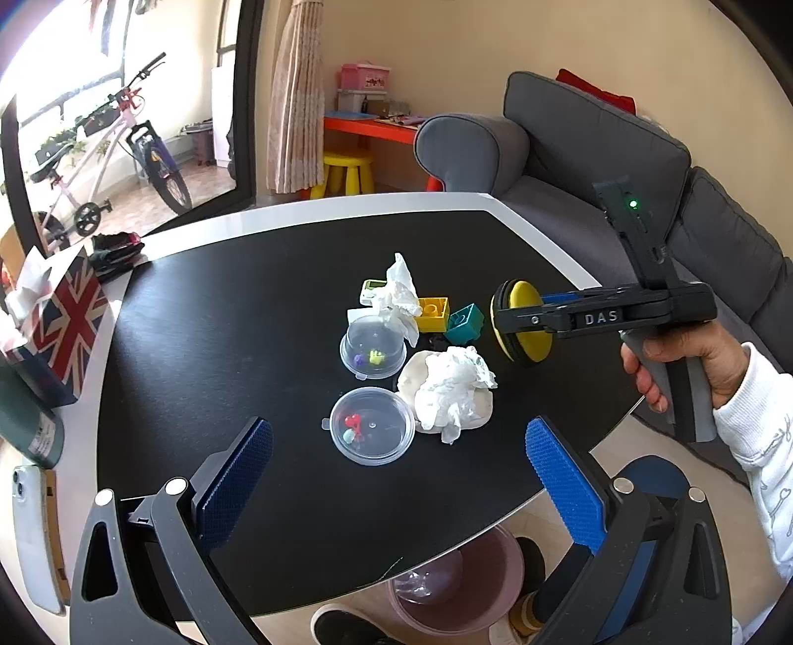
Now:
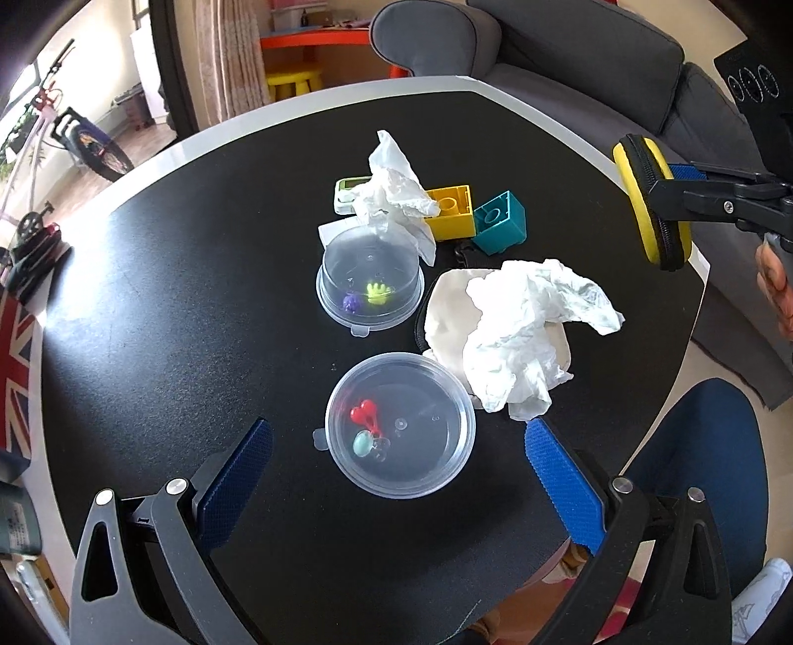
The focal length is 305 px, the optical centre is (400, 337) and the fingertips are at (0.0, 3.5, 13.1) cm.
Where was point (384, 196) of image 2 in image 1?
[391, 299]
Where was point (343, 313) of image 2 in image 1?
[353, 364]
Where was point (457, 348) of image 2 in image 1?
[413, 393]
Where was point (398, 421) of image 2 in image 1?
[372, 429]
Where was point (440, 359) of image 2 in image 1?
[403, 397]
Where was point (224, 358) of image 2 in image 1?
[263, 375]
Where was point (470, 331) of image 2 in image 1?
[422, 384]
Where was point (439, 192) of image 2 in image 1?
[427, 300]
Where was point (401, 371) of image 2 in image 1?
[379, 400]
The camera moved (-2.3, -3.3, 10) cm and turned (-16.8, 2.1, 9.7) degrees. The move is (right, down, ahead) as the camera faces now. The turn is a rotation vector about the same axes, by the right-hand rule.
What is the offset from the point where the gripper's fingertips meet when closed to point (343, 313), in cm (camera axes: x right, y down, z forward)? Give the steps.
In image 1: (353, 364)
Lens distortion: small
Without the rotation = (353, 364) rotated by (16.8, -2.1, -9.7) degrees = (338, 283)
Disparity in y = 283 - 313 = -30 px
Pixels from centre = 283 - 337 = -54 px
Depth = (focal length · move down - pixels from centre · move ahead) / disparity = (305 · (-3.3) - (-54) · 10) / (-30) = (-1006.5 - (-540)) / (-30) = -466.5 / (-30) = 15.6 cm
Right of the camera = (x - centre x) · depth / focal length = (343 - 400) · 15.6 / 305 = -2.9 cm
Down from the camera = (y - centre y) · depth / focal length = (313 - 337) · 15.6 / 305 = -1.2 cm
Offset = (right, down, depth) - fingertips = (-2.9, -1.2, 15.6) - (0.0, 3.5, 13.1) = (-2.9, -4.7, 2.5) cm
If I closed now, would that point be between the fingertips? no
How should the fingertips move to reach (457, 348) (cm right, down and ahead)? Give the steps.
In image 1: (413, 393)
Lens distortion: small
Without the rotation = (413, 393) rotated by (16.8, -2.1, -9.7) degrees = (403, 301)
Disparity in x = 403 - 457 = -54 px
Pixels from centre = 403 - 400 = 3 px
Depth = (focal length · move right - pixels from centre · move ahead) / disparity = (305 · (-2.3) - 3 · 10) / (-54) = (-701.5 - 30) / (-54) = -731.5 / (-54) = 13.5 cm
Right of the camera = (x - centre x) · depth / focal length = (457 - 400) · 13.5 / 305 = 2.5 cm
Down from the camera = (y - centre y) · depth / focal length = (348 - 337) · 13.5 / 305 = 0.5 cm
Offset = (right, down, depth) - fingertips = (2.5, 0.5, 13.5) - (0.0, 3.5, 13.1) = (2.5, -3.0, 0.4) cm
If I closed now, would that point be between the fingertips? no
